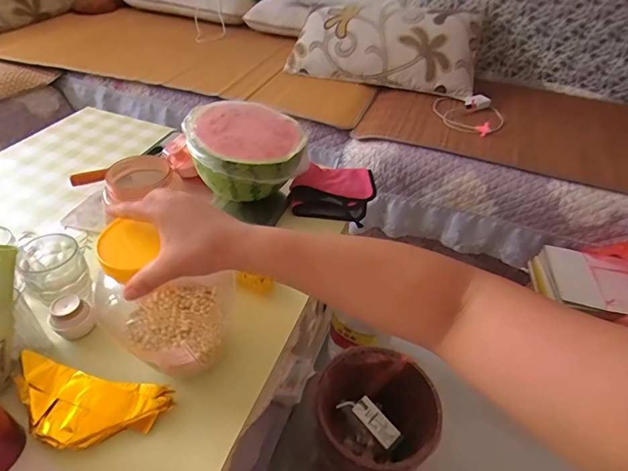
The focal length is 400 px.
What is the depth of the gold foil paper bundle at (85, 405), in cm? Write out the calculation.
Edge pixels: (20, 363), (174, 403)
Physical size ~ 18.4 cm
Size in the image = sqrt((174 - 20)**2 + (403 - 363)**2) = 159 px
Depth = focal length * physical size / size in the image = 400 * 18.4 / 159 = 46.3 cm
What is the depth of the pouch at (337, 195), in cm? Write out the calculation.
Edge pixels: (292, 182), (374, 198)
Physical size ~ 16.8 cm
Size in the image = sqrt((374 - 292)**2 + (198 - 182)**2) = 84 px
Depth = focal length * physical size / size in the image = 400 * 16.8 / 84 = 80.0 cm
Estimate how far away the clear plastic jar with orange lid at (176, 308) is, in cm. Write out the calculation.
Edge pixels: (95, 251), (224, 327)
Physical size ~ 16.9 cm
Size in the image = sqrt((224 - 95)**2 + (327 - 251)**2) = 150 px
Depth = focal length * physical size / size in the image = 400 * 16.9 / 150 = 45.1 cm
